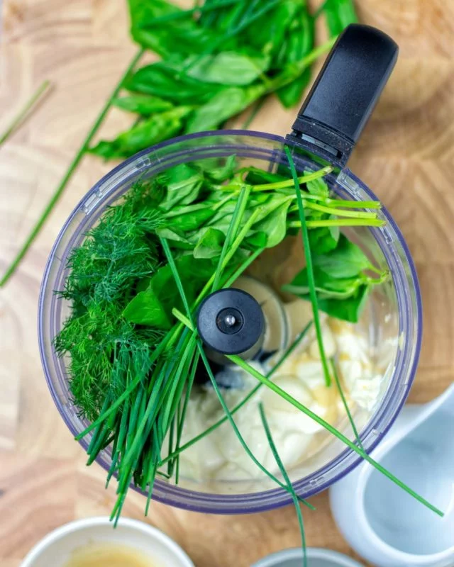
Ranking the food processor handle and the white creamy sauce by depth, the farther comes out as the white creamy sauce.
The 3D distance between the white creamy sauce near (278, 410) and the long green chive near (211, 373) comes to 8.1 centimetres.
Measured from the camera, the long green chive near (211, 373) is 42.4 centimetres away.
